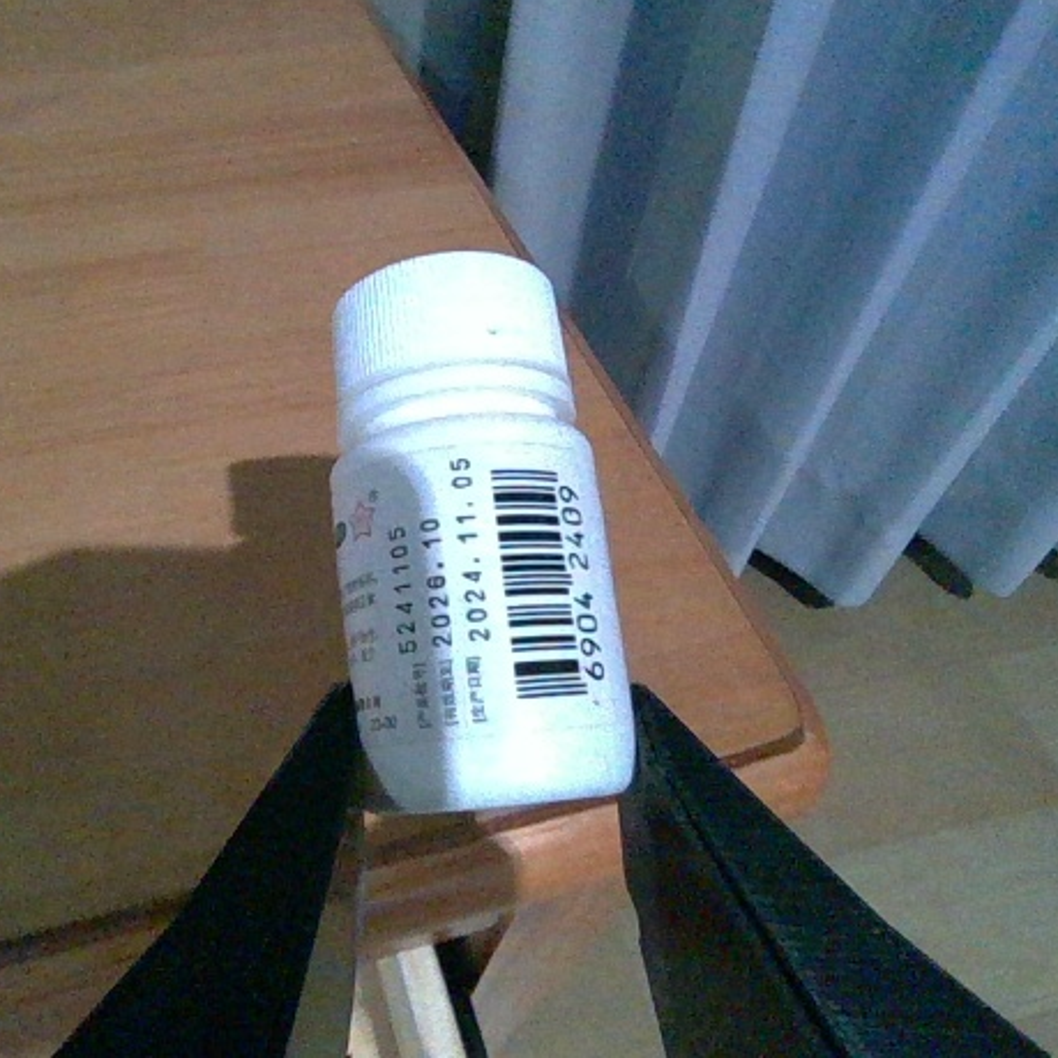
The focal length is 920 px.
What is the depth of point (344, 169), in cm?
29.6
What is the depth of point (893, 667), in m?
0.799
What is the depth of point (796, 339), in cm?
55.7
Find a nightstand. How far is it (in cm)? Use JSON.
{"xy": [21, 413], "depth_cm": 21.2}
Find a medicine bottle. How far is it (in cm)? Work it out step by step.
Location: (469, 577)
Opposite edges: (433, 254), (506, 809)
Span in pixels = √((506 - 433)² + (809 - 254)²) = 560 px
Physical span ≈ 5.6 cm
Depth = focal length · physical span / span in pixels = 920 · 5.6 / 560 = 9.2 cm
